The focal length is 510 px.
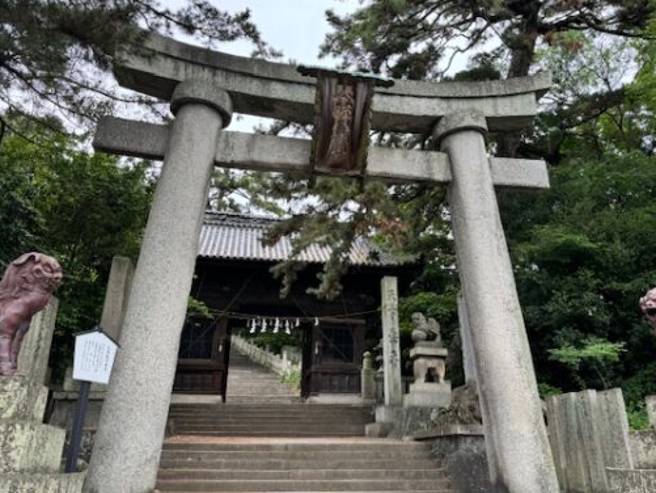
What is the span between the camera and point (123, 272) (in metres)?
7.99

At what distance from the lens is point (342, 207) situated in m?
10.3

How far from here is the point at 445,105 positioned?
6.73 meters

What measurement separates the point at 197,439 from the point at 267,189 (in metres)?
4.99

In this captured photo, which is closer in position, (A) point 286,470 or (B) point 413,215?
(A) point 286,470

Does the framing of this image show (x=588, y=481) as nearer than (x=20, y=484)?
No

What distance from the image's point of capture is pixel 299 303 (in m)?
16.6

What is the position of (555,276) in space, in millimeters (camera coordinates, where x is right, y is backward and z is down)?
(5092, -11164, 655)

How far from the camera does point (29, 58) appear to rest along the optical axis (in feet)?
15.4

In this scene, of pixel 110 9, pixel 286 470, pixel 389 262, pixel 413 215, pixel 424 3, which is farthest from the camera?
pixel 389 262

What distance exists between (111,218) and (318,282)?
837cm

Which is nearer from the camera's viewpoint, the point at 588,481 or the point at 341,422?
the point at 588,481

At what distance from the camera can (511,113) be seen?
22.2 feet

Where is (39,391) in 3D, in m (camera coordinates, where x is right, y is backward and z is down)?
(-1.97, -3.58, 0.99)

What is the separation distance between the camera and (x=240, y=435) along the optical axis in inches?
482

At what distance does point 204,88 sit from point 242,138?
70cm

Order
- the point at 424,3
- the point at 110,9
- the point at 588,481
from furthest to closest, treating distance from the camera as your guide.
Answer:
1. the point at 424,3
2. the point at 588,481
3. the point at 110,9

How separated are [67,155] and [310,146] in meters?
5.95

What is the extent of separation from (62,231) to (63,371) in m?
2.53

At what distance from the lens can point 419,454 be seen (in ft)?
28.7

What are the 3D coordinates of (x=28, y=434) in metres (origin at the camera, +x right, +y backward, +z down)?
(-1.91, -3.34, 1.19)

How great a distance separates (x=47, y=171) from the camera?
9.54 meters

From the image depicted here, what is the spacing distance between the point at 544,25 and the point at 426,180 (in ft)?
28.9
